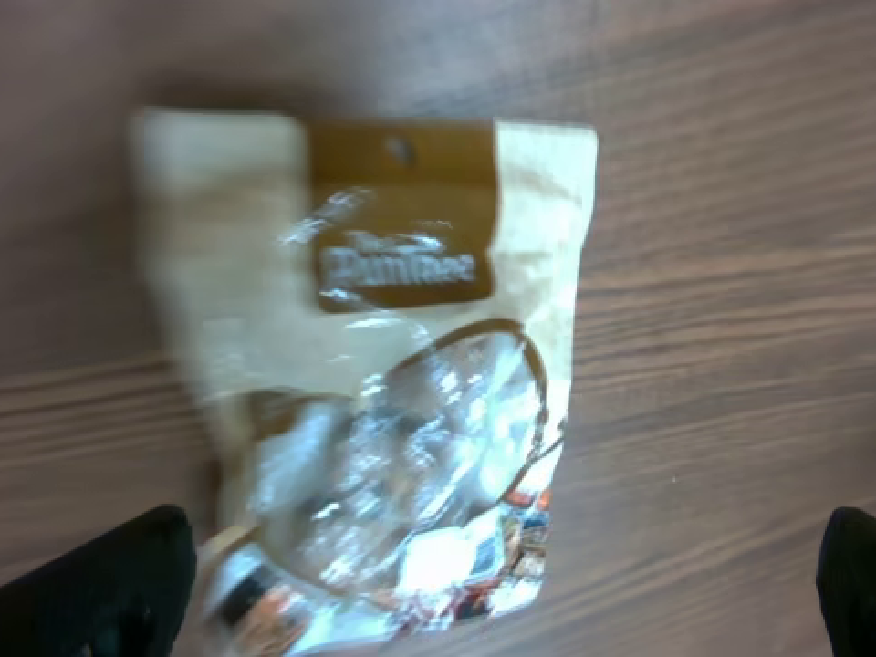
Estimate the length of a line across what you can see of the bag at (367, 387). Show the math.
Real size ≈ 15.1 cm
Edge pixels: (189, 381), (568, 394)
Apparent size = √((568 - 189)² + (394 - 381)²) = 379 px
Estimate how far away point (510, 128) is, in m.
0.218
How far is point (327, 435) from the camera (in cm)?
22.7
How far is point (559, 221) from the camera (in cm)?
23.2
